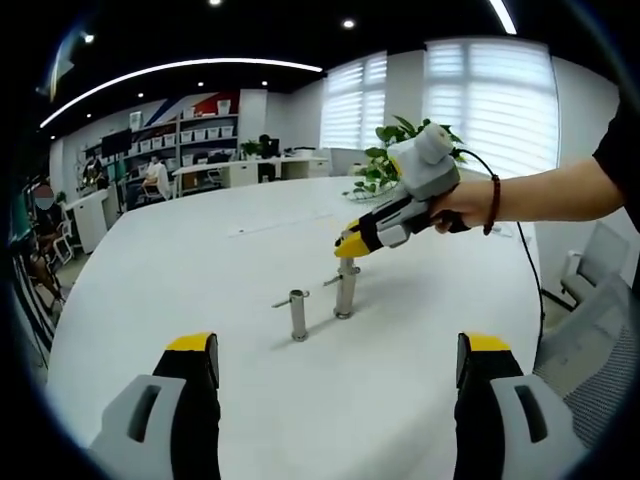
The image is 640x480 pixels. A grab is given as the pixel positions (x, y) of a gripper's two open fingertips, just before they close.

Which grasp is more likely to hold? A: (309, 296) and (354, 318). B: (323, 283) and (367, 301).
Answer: B

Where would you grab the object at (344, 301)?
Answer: [[326, 290], [363, 294]]

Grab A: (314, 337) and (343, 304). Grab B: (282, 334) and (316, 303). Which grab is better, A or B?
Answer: B

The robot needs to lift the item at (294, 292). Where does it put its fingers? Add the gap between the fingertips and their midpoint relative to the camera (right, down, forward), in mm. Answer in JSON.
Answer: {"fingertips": [[279, 316], [315, 315]], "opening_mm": 37, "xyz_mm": [-36, 74, 204]}

